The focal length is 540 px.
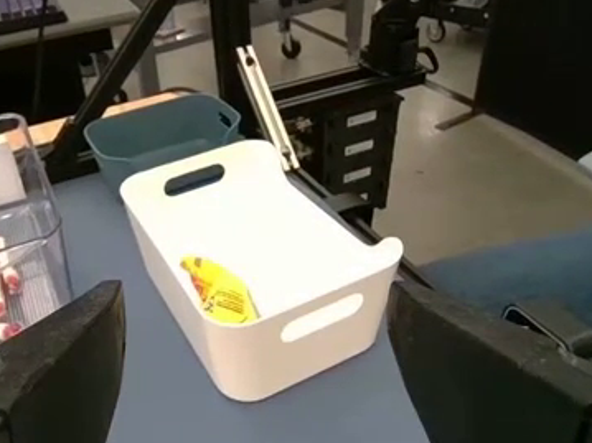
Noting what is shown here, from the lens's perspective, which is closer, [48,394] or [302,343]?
[48,394]

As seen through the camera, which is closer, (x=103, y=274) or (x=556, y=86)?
(x=103, y=274)

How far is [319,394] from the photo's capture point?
0.354 meters

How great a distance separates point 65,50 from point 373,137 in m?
0.536

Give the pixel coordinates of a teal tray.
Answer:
(159, 129)

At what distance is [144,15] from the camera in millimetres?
538

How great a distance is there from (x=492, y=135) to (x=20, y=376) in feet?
8.290

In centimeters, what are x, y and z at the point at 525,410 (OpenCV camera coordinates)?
(2.9, 2.4, 7.3)

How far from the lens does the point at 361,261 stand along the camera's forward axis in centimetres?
38.5

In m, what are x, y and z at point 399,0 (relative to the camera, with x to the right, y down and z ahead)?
(0.126, -0.277, 0.696)

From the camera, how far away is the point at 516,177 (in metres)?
2.132

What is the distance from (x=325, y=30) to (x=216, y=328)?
3.281 metres

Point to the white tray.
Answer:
(256, 277)

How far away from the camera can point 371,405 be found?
34.8cm

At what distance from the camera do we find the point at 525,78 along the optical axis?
231.0cm

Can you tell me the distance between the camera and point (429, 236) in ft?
6.015

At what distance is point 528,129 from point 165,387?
7.558 ft

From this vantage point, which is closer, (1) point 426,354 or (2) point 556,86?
(1) point 426,354

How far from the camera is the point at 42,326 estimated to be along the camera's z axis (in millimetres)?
78
